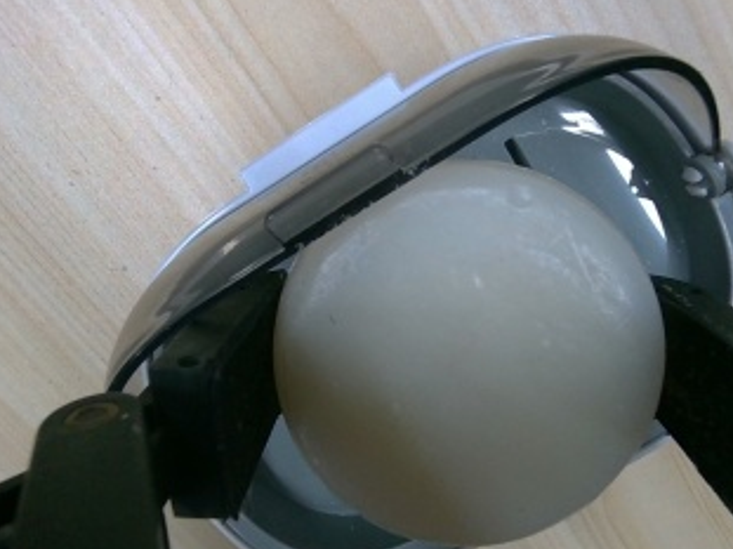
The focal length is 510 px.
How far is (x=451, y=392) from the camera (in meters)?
0.08

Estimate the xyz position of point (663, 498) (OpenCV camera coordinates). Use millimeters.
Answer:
(104, 78, 169)

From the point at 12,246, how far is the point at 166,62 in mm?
67

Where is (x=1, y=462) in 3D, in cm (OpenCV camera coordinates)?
(-11.1, 5.8, 16.8)

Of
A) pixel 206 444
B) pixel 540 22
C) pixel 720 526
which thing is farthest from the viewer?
pixel 720 526

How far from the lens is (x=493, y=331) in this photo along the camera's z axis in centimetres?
7.4

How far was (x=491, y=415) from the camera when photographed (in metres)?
0.08

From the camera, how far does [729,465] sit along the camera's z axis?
6.8cm

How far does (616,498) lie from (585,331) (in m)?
0.13

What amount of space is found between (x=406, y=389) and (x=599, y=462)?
33 mm

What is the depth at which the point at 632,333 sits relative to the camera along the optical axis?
0.247 ft

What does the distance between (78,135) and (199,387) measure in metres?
0.10

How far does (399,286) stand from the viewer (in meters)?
0.07

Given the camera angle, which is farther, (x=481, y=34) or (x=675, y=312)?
(x=481, y=34)

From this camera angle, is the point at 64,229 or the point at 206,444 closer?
the point at 206,444

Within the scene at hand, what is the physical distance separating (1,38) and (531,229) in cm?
14.0

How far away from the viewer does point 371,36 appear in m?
0.13

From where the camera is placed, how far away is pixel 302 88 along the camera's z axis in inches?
5.36

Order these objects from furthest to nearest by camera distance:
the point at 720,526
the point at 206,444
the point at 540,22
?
the point at 720,526, the point at 540,22, the point at 206,444

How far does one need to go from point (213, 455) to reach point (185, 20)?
11.1 cm

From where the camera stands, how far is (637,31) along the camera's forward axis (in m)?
0.13

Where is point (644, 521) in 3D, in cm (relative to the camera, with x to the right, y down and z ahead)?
(9.8, 8.8, 17.2)

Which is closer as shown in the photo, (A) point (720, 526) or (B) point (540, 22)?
(B) point (540, 22)
